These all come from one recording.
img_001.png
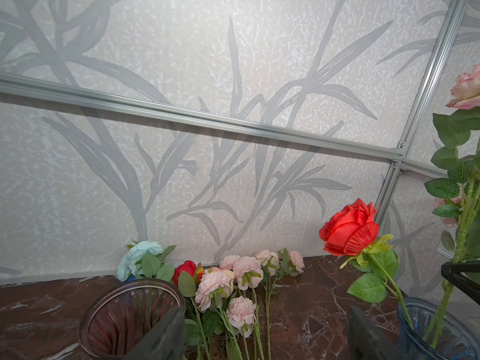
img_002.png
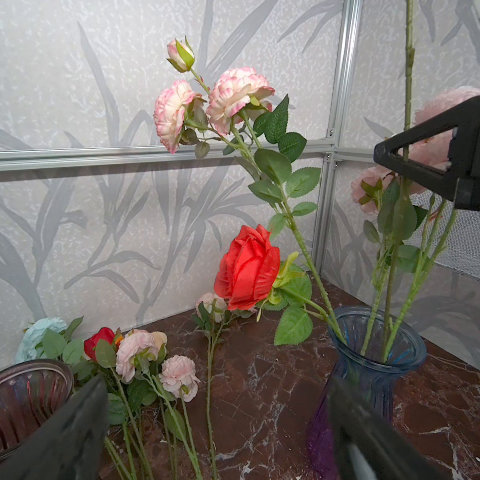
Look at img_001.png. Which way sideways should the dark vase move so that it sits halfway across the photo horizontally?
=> left
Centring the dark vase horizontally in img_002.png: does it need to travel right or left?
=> left
